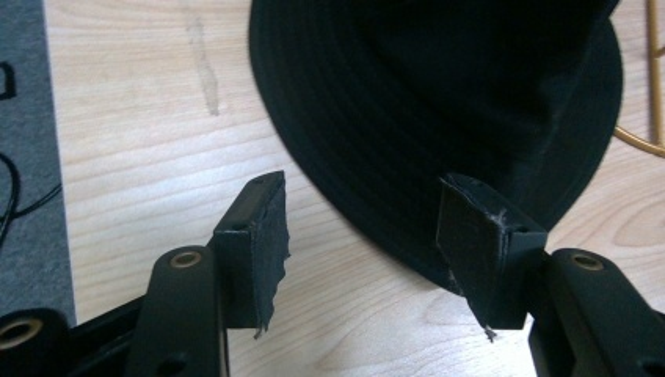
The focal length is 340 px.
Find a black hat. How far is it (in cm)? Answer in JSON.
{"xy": [419, 90], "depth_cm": 15.8}
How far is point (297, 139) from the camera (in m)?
0.191
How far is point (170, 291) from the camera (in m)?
0.061
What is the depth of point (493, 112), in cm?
13.3
